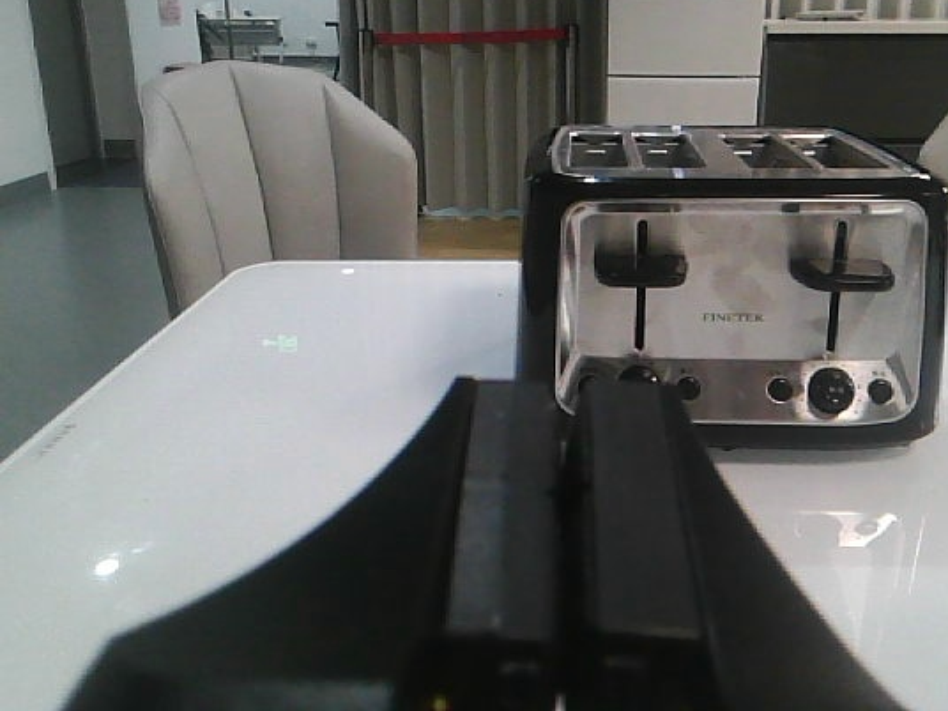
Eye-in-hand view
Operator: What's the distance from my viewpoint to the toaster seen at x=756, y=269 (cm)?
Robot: 51.3 cm
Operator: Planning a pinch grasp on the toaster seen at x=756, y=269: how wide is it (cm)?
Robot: 24.8 cm
